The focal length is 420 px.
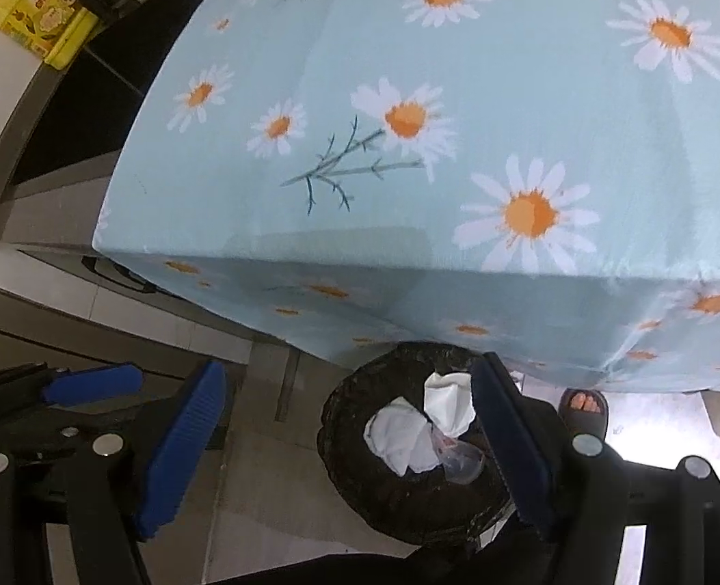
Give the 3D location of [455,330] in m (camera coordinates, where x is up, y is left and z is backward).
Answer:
(-0.026, -0.064, -0.276)

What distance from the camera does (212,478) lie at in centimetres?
111.2

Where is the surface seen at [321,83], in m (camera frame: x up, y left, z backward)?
(0.117, 0.021, -0.214)

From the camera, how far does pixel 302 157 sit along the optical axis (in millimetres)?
202

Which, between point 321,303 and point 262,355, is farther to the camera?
point 262,355

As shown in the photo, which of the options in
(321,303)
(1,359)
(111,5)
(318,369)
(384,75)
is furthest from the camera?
(318,369)

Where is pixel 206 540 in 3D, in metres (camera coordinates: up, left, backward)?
(-0.793, 0.467, -1.090)

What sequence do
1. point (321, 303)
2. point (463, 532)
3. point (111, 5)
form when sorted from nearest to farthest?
point (321, 303), point (463, 532), point (111, 5)

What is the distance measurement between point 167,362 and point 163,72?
2.606ft

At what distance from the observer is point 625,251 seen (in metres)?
0.128

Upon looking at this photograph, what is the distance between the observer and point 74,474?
6.1 centimetres

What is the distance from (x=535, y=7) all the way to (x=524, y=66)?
0.049 metres

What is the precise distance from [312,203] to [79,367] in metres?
0.798

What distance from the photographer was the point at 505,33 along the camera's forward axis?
6.84 inches

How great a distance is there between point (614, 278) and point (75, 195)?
0.409m

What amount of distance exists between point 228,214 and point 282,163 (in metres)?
0.040

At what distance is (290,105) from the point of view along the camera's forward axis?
0.718 ft

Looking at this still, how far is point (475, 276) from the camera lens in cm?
15.8

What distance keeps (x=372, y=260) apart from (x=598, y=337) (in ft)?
0.482

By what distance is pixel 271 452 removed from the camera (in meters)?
1.113

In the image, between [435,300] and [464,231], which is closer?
[464,231]

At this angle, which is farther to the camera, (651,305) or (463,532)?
(463,532)

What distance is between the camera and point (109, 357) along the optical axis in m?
0.790
